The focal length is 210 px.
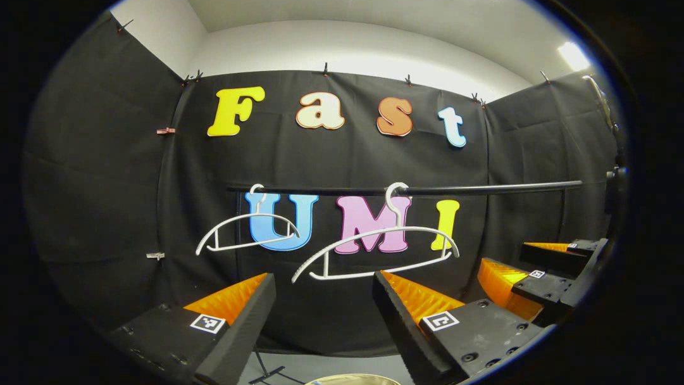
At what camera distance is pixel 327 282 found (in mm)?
823

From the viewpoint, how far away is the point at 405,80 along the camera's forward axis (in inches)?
39.36

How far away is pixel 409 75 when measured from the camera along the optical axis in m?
1.014

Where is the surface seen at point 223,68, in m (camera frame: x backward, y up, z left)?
(-0.919, 0.920, 0.757)

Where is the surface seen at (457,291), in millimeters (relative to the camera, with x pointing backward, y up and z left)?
(-850, -618, -643)

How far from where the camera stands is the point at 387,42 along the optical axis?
41.73 inches

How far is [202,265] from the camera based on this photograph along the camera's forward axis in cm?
80.7

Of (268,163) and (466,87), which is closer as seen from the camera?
(268,163)

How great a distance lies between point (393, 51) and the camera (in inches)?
41.28

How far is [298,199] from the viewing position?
0.859 meters

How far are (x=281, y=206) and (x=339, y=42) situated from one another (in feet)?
4.154

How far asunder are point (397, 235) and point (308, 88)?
92.3cm

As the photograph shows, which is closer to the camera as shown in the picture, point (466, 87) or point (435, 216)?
point (435, 216)

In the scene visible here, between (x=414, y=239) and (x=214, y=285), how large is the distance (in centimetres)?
102.8

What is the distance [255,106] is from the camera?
88.1 centimetres

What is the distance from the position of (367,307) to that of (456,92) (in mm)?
1539

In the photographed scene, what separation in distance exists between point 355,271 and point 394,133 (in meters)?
0.738

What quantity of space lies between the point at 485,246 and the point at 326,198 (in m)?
0.894

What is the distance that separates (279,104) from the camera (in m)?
0.897

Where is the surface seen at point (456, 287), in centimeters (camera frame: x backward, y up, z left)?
(-85.1, -58.1, -62.9)
